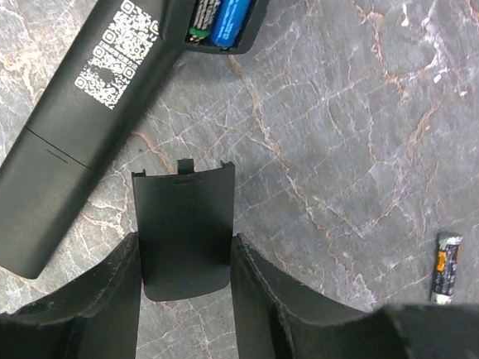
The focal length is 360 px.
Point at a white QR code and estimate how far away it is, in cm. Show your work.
Location: (121, 51)
Edges: (100, 42), (138, 65)
Span in the image = sqrt((138 - 100)^2 + (65 - 42)^2) = 44 px
Physical span: about 1.8 cm
Depth = focal length * physical span / span in the image = 360 * 1.8 / 44 = 14.7 cm
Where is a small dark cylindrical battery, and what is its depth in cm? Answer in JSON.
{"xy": [449, 240], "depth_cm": 18.1}
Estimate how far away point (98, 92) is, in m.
0.15
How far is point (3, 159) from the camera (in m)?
0.17
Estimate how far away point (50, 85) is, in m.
0.15
